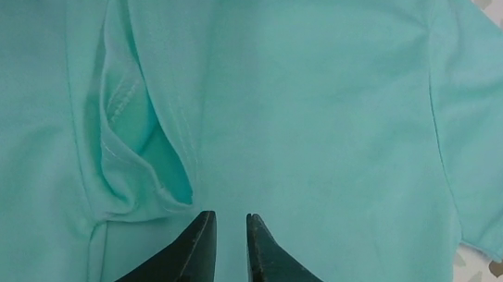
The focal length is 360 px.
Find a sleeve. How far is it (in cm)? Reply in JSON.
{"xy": [484, 74], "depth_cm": 26.3}
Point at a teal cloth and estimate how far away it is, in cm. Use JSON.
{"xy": [313, 84], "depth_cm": 21.9}
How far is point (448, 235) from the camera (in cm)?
23.9
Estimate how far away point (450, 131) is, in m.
0.248
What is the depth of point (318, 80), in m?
0.220
